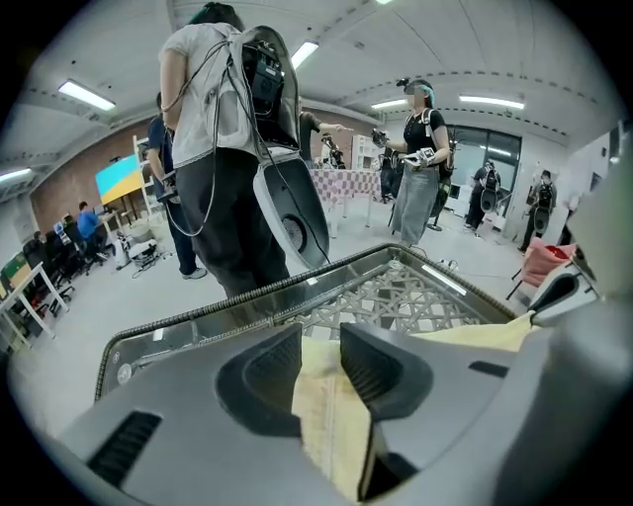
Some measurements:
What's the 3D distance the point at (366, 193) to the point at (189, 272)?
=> 218.1cm.
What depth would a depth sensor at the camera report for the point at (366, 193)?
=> 179.0cm.
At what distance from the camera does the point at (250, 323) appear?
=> 18.2cm.
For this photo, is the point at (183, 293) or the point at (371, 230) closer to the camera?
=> The point at (183, 293).
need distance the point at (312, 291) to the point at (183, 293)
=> 145.2cm.
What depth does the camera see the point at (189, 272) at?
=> 119.6cm.
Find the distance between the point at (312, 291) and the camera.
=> 23.4cm.
